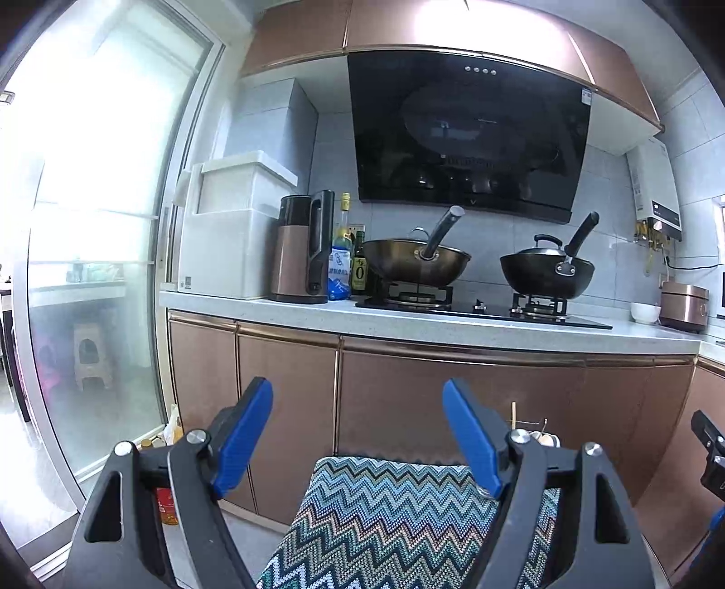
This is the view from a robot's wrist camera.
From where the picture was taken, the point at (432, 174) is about 92.5 centimetres away.
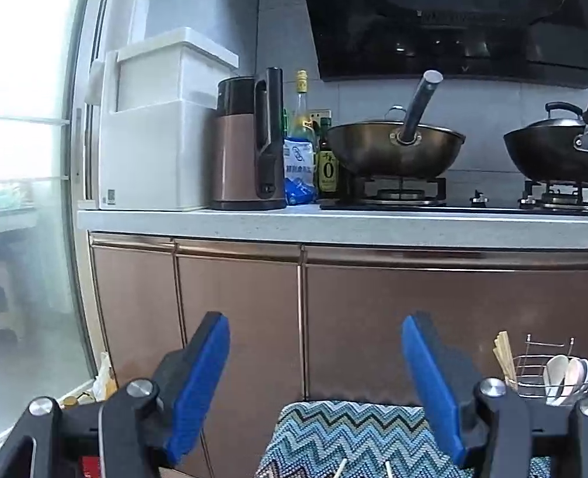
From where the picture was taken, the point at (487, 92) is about 93.0 centimetres away.
